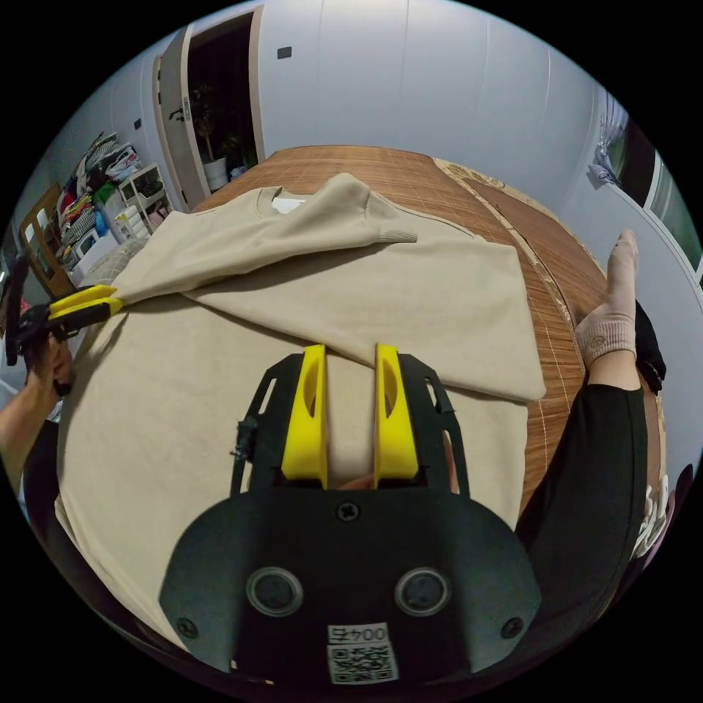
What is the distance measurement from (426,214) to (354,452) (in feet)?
1.39

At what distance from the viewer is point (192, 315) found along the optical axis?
18.7 cm

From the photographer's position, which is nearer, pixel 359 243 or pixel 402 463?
pixel 402 463

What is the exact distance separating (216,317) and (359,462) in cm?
19.7

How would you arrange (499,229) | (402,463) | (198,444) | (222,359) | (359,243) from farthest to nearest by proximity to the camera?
1. (499,229)
2. (359,243)
3. (222,359)
4. (198,444)
5. (402,463)

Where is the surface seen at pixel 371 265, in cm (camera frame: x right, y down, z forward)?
(2.0, -10.3, 21.9)

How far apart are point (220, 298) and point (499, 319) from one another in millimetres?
299

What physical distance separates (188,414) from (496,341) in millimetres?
293

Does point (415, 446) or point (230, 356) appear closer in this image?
point (415, 446)

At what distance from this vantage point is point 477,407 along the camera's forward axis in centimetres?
15.1

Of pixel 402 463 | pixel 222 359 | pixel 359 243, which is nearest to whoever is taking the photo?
pixel 402 463

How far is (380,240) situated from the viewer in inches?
9.08

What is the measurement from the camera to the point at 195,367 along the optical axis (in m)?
0.16

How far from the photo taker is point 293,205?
0.31 meters

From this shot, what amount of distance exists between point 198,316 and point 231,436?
141 millimetres

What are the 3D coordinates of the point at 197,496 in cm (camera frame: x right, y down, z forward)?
(-12.2, 10.9, 10.8)

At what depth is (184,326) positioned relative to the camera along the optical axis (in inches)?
7.07

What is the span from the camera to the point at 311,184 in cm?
39.9

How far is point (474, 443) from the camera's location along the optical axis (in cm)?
13.8

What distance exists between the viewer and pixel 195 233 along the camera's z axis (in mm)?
263

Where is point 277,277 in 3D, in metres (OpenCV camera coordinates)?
(-0.083, -0.085, 0.205)

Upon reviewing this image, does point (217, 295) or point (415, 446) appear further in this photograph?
point (217, 295)

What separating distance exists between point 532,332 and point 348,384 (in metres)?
0.20
